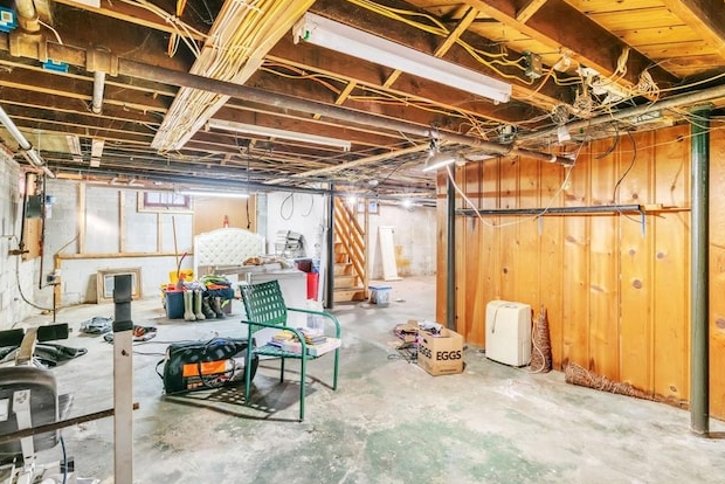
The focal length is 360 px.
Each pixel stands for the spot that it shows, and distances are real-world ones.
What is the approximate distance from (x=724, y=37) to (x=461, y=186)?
3.01 metres

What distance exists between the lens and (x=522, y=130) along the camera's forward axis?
3.12m

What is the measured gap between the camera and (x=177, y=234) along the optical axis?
7318 mm

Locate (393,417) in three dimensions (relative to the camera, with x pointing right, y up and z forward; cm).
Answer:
(23, -130, 265)

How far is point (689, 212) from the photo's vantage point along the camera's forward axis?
9.19ft

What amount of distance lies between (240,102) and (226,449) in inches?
89.6

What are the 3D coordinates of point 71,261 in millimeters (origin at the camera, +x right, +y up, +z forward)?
(-5178, -344, 6336)

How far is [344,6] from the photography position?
1524 millimetres

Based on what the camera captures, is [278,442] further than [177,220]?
No

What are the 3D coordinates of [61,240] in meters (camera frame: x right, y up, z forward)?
(-5.30, 0.03, 6.26)

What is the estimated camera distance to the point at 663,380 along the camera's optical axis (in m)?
2.95

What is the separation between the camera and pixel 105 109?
2649mm

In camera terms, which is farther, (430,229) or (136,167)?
(430,229)

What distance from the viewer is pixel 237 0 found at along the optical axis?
1.24 m

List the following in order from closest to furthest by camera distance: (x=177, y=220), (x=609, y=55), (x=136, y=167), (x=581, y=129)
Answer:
(x=609, y=55), (x=581, y=129), (x=136, y=167), (x=177, y=220)

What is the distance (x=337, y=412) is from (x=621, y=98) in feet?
9.60

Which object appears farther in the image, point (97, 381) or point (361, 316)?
point (361, 316)

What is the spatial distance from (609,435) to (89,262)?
7845 mm

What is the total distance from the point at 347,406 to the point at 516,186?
288 centimetres

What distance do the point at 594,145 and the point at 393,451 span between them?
3.14 m

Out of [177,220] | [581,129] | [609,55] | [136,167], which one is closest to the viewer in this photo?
[609,55]

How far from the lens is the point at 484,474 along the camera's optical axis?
204cm

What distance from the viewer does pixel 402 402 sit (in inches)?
114
